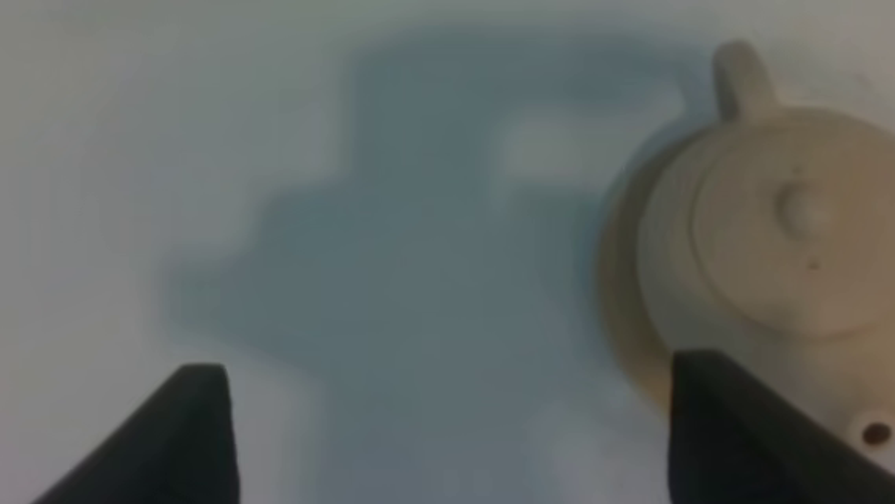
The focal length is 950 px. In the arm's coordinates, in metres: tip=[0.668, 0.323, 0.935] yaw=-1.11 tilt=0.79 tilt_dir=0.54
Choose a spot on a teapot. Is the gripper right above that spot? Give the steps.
Teapot: pixel (799, 237)
Where the gripper would land: (492, 471)
Gap right in the image ≈ 0.086 m
Gap up in the image ≈ 0.053 m
Image right, in the arm's axes = (cos(yaw), sin(yaw)) = (cos(-1.11), sin(-1.11)) = (0.445, -0.896)
Image up, in the arm's axes = (-sin(yaw), cos(yaw)) = (0.896, 0.445)
Move = gap right × image right + gap up × image up = 0.086 × (0.445, -0.896) + 0.053 × (0.896, 0.445) = (0.086, -0.053) m
New position = tip + move = (0.668, 0.323) + (0.086, -0.053) = (0.754, 0.270) m
Distance to move = √(0.086² + (-0.053)²) = 0.101 m
Lined up (within 0.02 m)? 0.101 ≥ 0.02, so no
